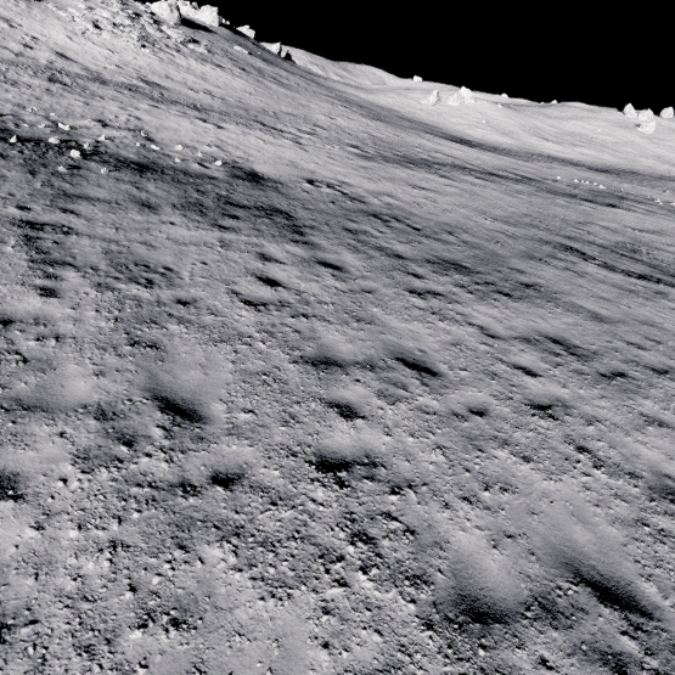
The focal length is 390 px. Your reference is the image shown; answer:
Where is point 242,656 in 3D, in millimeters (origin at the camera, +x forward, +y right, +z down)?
(3488, -807, 2740)

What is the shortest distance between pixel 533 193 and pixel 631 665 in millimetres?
25652

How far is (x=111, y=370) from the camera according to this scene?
598 centimetres

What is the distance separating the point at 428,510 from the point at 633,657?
2.35 metres

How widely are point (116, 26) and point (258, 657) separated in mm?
51108

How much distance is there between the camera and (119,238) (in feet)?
31.0

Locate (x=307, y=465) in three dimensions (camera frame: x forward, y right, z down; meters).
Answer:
(5.15, -0.38, 1.65)

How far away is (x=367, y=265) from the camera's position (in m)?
10.7

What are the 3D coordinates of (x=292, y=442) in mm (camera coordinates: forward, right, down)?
(5417, -603, 1423)

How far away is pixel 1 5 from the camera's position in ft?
103

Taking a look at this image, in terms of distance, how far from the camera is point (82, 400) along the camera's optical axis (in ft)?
17.8

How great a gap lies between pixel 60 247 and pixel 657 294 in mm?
17438

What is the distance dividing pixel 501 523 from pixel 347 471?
2047 mm

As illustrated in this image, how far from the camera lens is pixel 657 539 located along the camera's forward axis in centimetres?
503

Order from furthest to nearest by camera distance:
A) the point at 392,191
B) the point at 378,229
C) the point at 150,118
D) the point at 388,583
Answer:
the point at 150,118 → the point at 392,191 → the point at 378,229 → the point at 388,583

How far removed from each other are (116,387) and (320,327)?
142 inches

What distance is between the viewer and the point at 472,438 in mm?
6000

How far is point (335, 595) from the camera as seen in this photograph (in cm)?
397

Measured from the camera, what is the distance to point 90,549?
4.00m

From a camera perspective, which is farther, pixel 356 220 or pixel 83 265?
pixel 356 220

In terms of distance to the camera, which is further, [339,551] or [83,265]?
[83,265]

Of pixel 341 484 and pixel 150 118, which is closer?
pixel 341 484

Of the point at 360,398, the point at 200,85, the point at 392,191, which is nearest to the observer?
the point at 360,398
